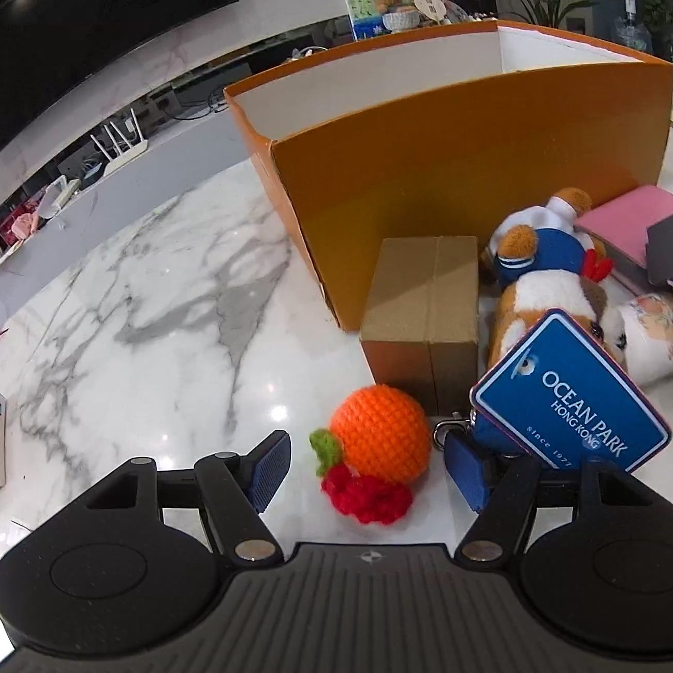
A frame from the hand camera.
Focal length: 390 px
Query: If the orange box near x=444, y=129 were shoved to the right across the picture, would it head toward the middle or the edge?
Result: the edge
Query: What sign is the orange box near x=444, y=129's horizontal offset from centre if leftward counts as positive, positive or negative?
Result: negative
